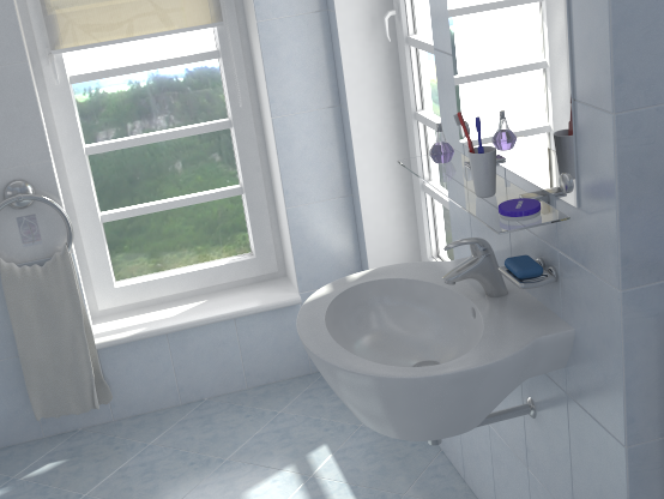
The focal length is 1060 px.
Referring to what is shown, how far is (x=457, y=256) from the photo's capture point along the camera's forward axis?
9.32 feet

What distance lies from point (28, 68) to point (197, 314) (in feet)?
3.43

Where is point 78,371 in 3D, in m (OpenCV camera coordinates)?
(-0.89, 0.43, 3.73)

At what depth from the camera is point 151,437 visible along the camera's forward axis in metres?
3.76

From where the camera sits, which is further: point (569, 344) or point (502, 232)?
point (569, 344)

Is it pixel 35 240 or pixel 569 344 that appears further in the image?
pixel 35 240

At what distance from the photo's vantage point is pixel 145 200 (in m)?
3.91

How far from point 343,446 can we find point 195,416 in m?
0.63

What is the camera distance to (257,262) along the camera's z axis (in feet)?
13.3

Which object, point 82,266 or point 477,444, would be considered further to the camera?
point 82,266

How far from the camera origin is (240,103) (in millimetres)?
3846

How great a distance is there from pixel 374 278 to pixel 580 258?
653mm

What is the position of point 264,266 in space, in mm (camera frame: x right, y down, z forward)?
(-260, 67, 4081)

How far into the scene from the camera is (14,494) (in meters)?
3.51

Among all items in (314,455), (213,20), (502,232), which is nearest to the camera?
(502,232)

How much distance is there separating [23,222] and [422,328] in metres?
1.67

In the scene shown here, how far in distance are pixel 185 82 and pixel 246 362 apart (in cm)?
105

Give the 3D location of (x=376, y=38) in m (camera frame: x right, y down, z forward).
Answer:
(0.15, -0.71, 3.63)

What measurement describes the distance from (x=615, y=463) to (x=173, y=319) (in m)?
2.10

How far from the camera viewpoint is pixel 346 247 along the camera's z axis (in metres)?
3.94

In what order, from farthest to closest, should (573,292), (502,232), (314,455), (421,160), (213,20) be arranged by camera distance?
(213,20)
(314,455)
(421,160)
(573,292)
(502,232)

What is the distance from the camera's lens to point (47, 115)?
3.73 metres

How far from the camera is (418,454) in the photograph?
3412 mm
